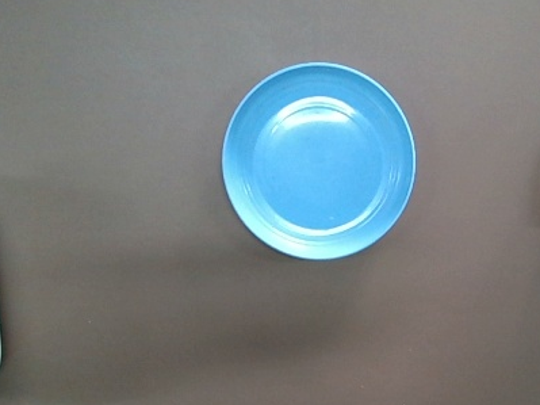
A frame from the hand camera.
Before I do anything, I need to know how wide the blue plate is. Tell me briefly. The blue plate: about 7.8 inches.
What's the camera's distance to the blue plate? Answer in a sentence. That's 21.8 inches.
